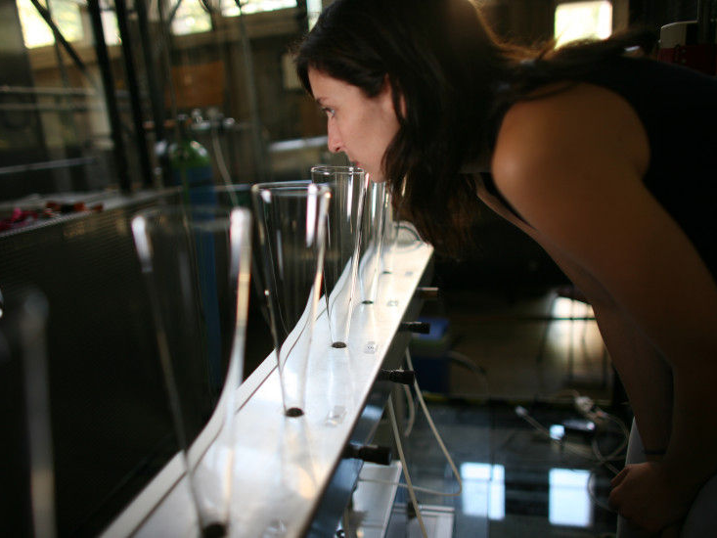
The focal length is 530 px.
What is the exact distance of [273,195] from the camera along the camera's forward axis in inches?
22.8

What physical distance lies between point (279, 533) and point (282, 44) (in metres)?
3.72

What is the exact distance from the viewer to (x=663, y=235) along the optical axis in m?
0.53

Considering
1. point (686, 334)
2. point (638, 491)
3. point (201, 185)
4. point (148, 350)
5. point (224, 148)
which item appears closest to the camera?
point (686, 334)

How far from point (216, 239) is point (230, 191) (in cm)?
310

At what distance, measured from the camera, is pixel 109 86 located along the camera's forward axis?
2.66 m

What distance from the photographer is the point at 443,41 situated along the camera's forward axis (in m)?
0.69

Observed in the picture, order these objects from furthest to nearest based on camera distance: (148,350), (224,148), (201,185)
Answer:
1. (224,148)
2. (201,185)
3. (148,350)

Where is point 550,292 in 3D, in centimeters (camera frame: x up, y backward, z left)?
(-15, -333, -120)

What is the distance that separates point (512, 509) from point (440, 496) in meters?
0.24

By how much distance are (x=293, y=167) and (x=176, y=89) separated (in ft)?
3.51

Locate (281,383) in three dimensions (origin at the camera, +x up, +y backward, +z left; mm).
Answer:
(-142, -661, 95)

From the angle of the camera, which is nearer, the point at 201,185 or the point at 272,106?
the point at 201,185

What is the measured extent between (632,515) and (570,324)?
2.54m

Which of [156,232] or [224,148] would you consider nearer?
[156,232]

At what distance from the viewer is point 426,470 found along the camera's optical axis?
6.58 ft

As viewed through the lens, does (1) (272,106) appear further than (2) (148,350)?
Yes

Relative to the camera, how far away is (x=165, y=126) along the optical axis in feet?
10.1

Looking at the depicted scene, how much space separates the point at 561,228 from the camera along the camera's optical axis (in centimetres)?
54

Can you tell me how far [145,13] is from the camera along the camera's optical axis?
2989 mm

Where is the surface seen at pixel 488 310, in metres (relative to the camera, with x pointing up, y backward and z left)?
(-0.25, -3.27, -0.80)

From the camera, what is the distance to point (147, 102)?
3.82m

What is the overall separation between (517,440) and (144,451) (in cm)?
156
